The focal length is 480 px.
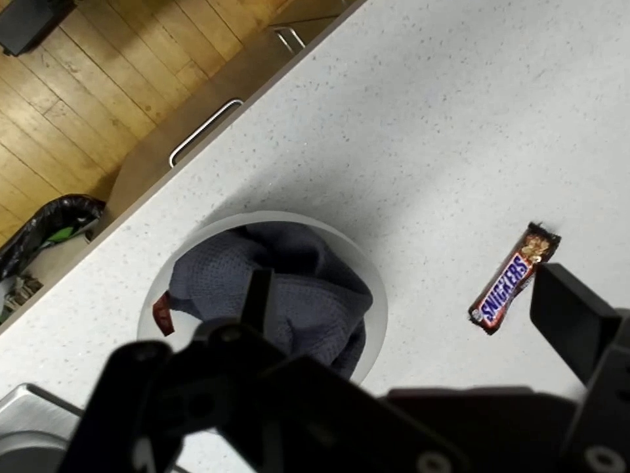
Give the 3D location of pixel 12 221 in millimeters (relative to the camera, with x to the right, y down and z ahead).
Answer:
(-761, -37, 1202)

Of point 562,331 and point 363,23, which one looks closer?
point 562,331

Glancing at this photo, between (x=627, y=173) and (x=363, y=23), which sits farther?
(x=627, y=173)

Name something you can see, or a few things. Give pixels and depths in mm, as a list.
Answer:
- small red-brown scrap (163,316): 382 mm
- bar (507,285): 514 mm
- towel (323,302): 346 mm
- bowl (377,309): 406 mm
- counter (447,118): 449 mm

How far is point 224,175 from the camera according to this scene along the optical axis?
41.3 centimetres

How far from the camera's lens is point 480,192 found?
48.9 cm

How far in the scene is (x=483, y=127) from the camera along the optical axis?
46.3 cm

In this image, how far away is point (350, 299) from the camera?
353 millimetres

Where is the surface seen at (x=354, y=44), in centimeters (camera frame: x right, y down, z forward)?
(3.3, -16.2, 40.1)

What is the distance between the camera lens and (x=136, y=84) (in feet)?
3.796

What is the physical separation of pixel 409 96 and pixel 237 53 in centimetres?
84.6

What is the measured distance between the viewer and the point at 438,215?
0.486 m

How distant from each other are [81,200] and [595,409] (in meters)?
0.801

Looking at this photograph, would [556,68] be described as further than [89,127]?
No

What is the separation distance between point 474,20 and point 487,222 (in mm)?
199

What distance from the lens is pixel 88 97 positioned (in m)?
1.143

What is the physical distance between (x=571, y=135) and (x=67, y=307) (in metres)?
0.513

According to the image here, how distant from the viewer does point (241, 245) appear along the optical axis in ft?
1.199
